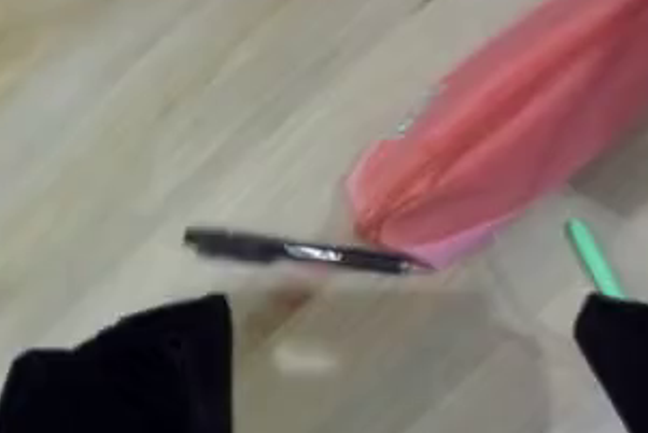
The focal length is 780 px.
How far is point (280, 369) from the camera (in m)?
0.458
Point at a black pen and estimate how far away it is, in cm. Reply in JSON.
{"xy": [248, 248], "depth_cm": 46.4}
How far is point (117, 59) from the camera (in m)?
0.494
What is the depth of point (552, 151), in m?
0.408
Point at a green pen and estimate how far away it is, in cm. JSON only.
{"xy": [580, 231], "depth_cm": 44.5}
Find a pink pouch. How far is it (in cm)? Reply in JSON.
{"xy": [541, 100], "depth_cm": 38.1}
